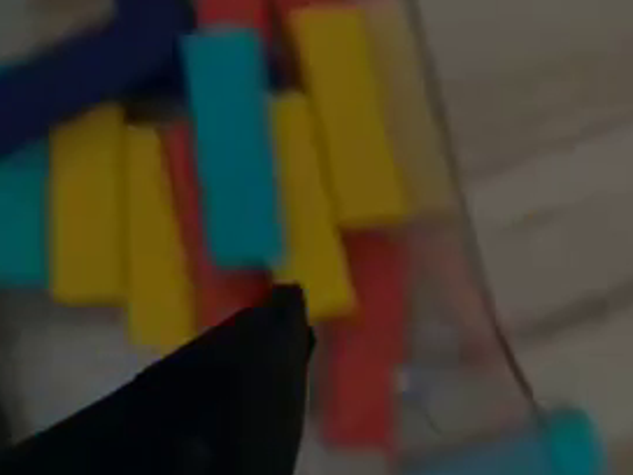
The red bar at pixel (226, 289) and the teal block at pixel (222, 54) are 7.8 centimetres apart.
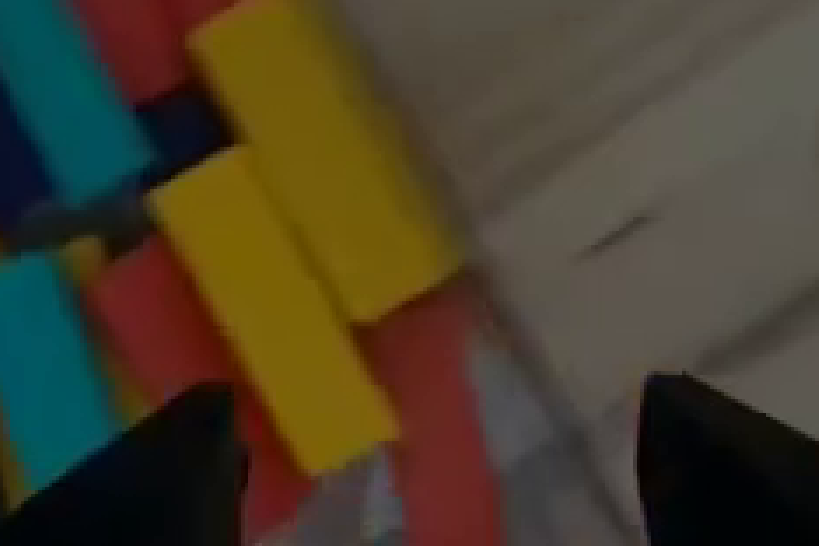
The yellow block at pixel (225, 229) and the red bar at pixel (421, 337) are 5.5 centimetres apart.
